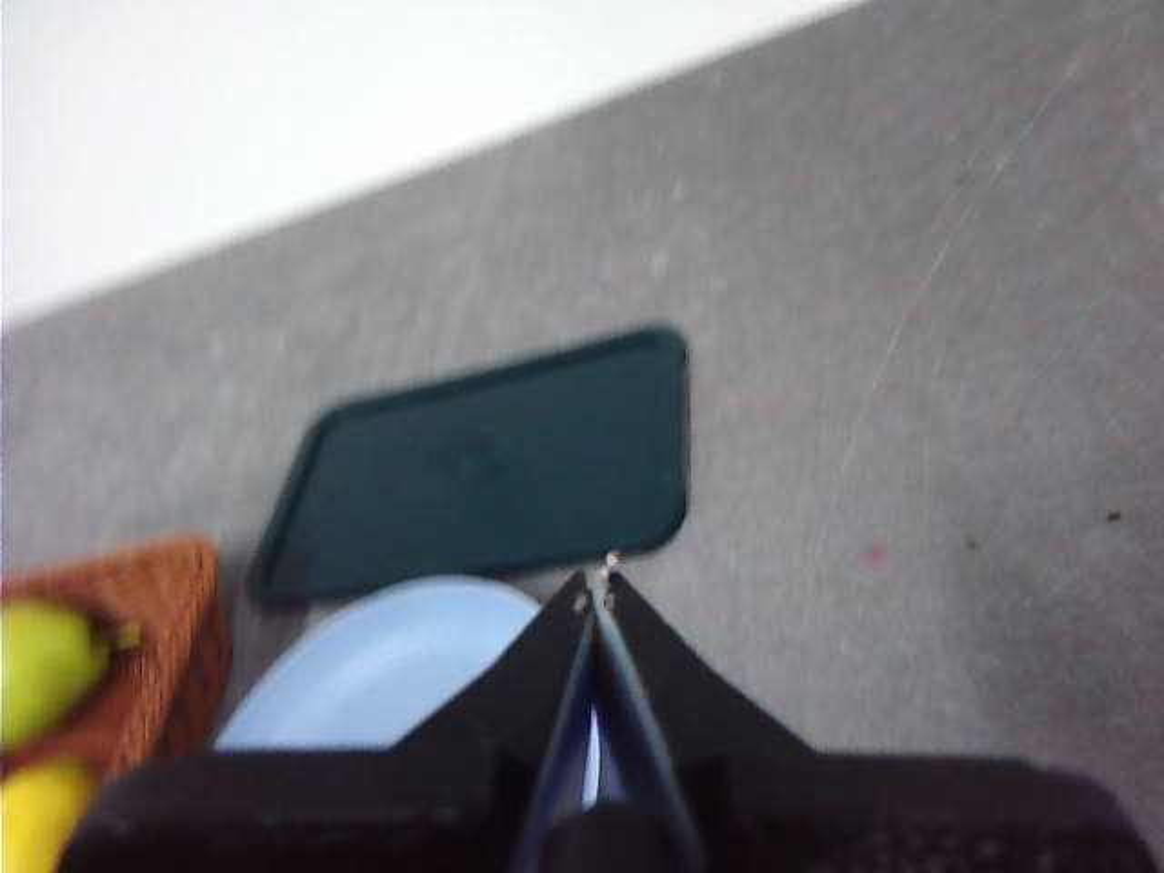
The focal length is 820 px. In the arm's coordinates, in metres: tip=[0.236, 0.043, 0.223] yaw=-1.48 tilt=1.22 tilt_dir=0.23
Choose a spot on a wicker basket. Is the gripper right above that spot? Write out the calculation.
Wicker basket: pixel (155, 704)
Going straight down, the gripper lands: below the image
Error right in the image ≈ -0.276 m
Error up in the image ≈ 0.123 m
Image right, in the arm's axes = (cos(yaw), sin(yaw)) = (cos(-1.48), sin(-1.48)) = (0.091, -0.996)
Image up, in the arm's axes = (-sin(yaw), cos(yaw)) = (0.996, 0.091)
Move = error right * image right + error up * image up = -0.276 * (0.091, -0.996) + 0.123 * (0.996, 0.091) = (0.097, 0.286) m
New position = tip + move = (0.236, 0.043) + (0.097, 0.286) = (0.333, 0.329) m
Length of the move = sqrt(0.097^2 + 0.286^2) = 0.302 m
Lined up (within 0.02 m)? 0.302 >= 0.02, so no
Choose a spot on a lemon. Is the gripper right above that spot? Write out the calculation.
Lemon: pixel (46, 795)
Going straight down, the gripper lands: below the image
Error right in the image ≈ -0.344 m
Error up in the image ≈ 0.097 m
Image right, in the arm's axes = (cos(yaw), sin(yaw)) = (cos(-1.48), sin(-1.48)) = (0.091, -0.996)
Image up, in the arm's axes = (-sin(yaw), cos(yaw)) = (0.996, 0.091)
Move = error right * image right + error up * image up = -0.344 * (0.091, -0.996) + 0.097 * (0.996, 0.091) = (0.065, 0.351) m
New position = tip + move = (0.236, 0.043) + (0.065, 0.351) = (0.301, 0.394) m
Length of the move = sqrt(0.065^2 + 0.351^2) = 0.357 m
Lined up (within 0.02 m)? 0.357 >= 0.02, so no
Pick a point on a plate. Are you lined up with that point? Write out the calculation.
Plate: pixel (377, 668)
Going straight down, the gripper lands: below the image
Error right in the image ≈ -0.195 m
Error up in the image ≈ 0.152 m
Image right, in the arm's axes = (cos(yaw), sin(yaw)) = (cos(-1.48), sin(-1.48)) = (0.091, -0.996)
Image up, in the arm's axes = (-sin(yaw), cos(yaw)) = (0.996, 0.091)
Move = error right * image right + error up * image up = -0.195 * (0.091, -0.996) + 0.152 * (0.996, 0.091) = (0.134, 0.208) m
New position = tip + move = (0.236, 0.043) + (0.134, 0.208) = (0.370, 0.251) m
Length of the move = sqrt(0.134^2 + 0.208^2) = 0.247 m
Lined up (within 0.02 m)? 0.247 >= 0.02, so no
